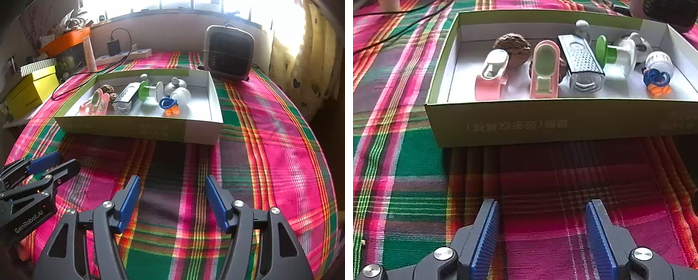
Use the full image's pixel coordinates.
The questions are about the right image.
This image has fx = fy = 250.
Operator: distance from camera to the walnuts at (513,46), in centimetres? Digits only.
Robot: 19
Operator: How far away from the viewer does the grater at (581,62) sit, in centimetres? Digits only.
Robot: 18
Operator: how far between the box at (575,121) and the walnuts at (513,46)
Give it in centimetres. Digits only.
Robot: 9
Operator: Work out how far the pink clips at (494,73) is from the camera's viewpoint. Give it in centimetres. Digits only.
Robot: 17
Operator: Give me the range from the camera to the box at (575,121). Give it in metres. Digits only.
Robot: 0.14
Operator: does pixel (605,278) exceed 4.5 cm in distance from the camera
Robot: yep
